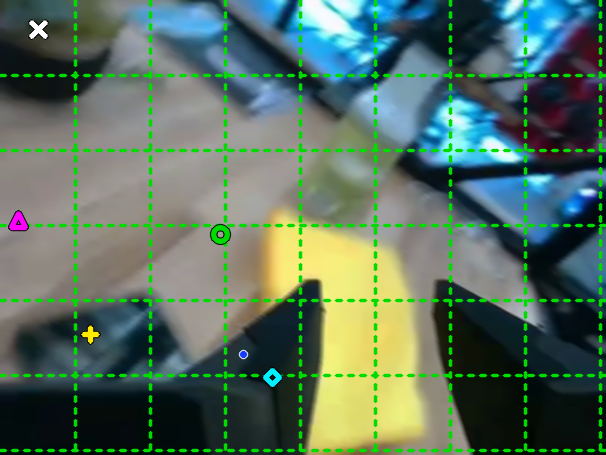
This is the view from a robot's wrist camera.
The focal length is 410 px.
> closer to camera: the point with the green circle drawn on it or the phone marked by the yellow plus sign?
the phone marked by the yellow plus sign
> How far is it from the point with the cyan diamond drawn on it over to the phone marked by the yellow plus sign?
0.237 m
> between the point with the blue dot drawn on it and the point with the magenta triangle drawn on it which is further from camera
the point with the magenta triangle drawn on it
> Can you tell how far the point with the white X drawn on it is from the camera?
0.316 m
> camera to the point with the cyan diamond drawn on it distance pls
0.061 m
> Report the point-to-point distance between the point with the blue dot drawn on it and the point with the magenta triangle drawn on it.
0.284 m
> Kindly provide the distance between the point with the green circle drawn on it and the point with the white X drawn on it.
0.201 m
